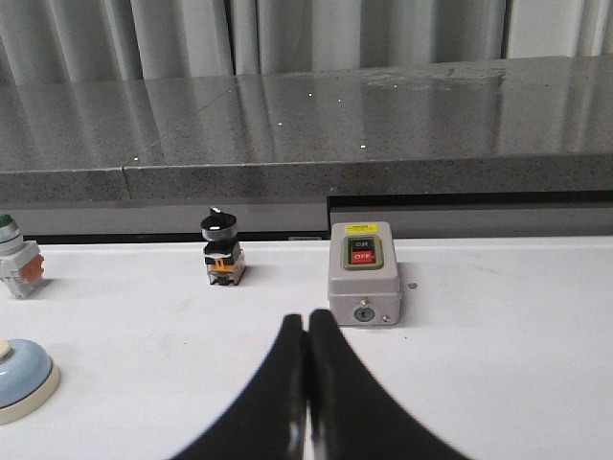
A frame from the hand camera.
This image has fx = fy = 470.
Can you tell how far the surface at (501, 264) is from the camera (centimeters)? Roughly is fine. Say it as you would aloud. forty-six centimetres
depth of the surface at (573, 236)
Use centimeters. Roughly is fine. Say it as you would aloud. fifty-one centimetres
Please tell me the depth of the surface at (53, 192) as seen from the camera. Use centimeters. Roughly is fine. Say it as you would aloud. fifty-four centimetres
